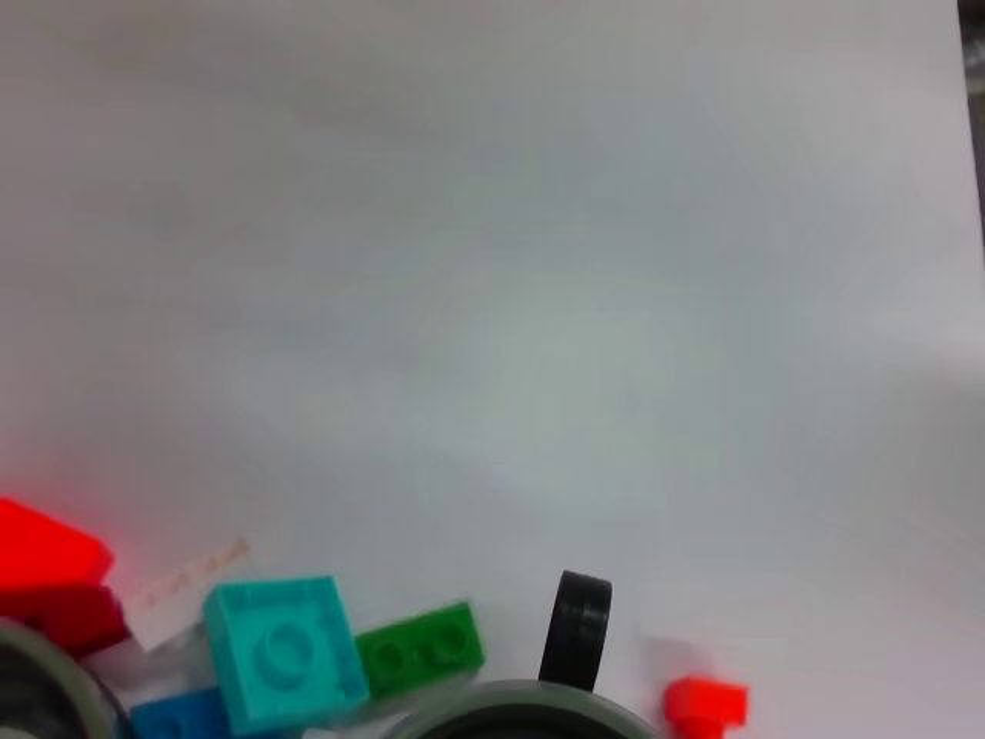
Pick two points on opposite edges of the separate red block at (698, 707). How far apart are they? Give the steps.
Real span ≈ 2.0 cm
Opposite edges: (664, 707), (747, 707)
Apparent span = 747 − 664 = 83 px
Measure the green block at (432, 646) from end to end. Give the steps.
Real span ≈ 2.9 cm
Opposite edges: (364, 669), (477, 632)
Apparent span = √((477 − 364)² + (669 − 632)²) = 119 px
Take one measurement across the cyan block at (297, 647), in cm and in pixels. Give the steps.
Real span ≈ 3.2 cm
Opposite edges: (215, 668), (351, 634)
Apparent span = √((351 − 215)² + (668 − 634)²) = 140 px
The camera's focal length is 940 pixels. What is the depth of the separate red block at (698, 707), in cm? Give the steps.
Distance from the camera = focal length × real span ÷ apparent span = 940 × 2.0 ÷ 83 = 22.7 cm
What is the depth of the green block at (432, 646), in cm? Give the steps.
Distance from the camera = focal length × real span ÷ apparent span = 940 × 2.9 ÷ 119 = 22.9 cm
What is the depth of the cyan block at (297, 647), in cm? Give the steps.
Distance from the camera = focal length × real span ÷ apparent span = 940 × 3.2 ÷ 140 = 21.5 cm
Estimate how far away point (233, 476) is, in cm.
24.8
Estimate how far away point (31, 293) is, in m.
0.260
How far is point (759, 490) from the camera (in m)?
0.270
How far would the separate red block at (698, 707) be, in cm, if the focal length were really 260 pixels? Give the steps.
Distance from the camera = focal length × real span ÷ apparent span = 260 × 2.0 ÷ 83 = 6.3 cm
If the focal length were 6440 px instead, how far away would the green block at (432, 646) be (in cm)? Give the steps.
Distance from the camera = focal length × real span ÷ apparent span = 6440 × 2.9 ÷ 119 = 156.9 cm
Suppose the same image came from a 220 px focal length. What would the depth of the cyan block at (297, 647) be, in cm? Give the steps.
Distance from the camera = focal length × real span ÷ apparent span = 220 × 3.2 ÷ 140 = 5.0 cm
